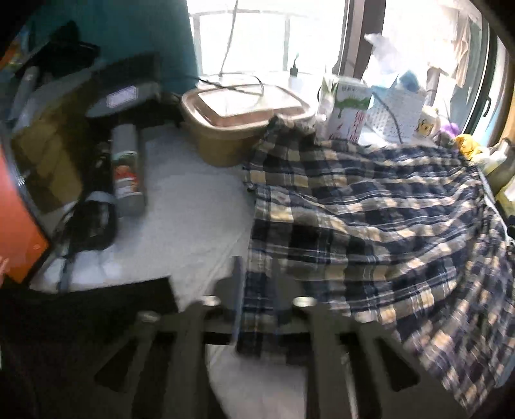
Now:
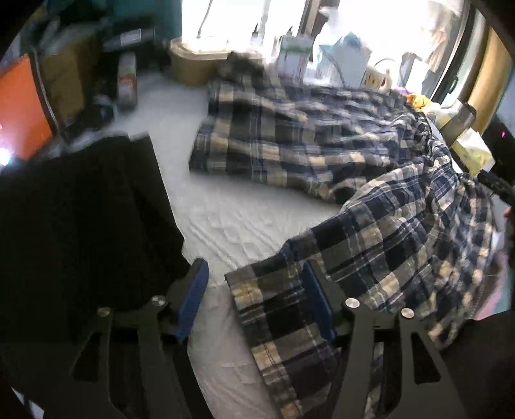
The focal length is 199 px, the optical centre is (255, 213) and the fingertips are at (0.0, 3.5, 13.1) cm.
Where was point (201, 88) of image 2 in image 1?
[230, 169]
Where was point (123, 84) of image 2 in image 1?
[121, 184]
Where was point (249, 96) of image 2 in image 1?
[313, 211]
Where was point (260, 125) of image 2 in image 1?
[329, 265]
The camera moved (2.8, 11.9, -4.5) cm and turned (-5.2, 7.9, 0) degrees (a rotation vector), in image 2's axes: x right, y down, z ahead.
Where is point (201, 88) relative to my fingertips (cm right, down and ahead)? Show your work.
Same point in image 1: (230, 169)
Lens distortion: too large to triangulate
Depth: about 25.0 cm
Right of the camera: about -8.3 cm
Down from the camera: about -18.8 cm
From the fingertips = (right, down, depth) - fingertips = (-8.3, -18.8, 25.0) - (0.0, 3.5, 13.1) = (-8.3, -22.3, 11.9) cm
Would the fingertips close on that exact spot? no
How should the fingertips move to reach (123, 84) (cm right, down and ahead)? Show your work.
Same point in image 1: (121, 184)
Lens distortion: too large to triangulate
Depth: about 17.1 cm
Right of the camera: about -16.9 cm
Down from the camera: about -16.4 cm
From the fingertips = (right, down, depth) - fingertips = (-16.9, -16.4, 17.1) - (0.0, 3.5, 13.1) = (-16.9, -19.9, 4.0) cm
Would the fingertips close on that exact spot? no
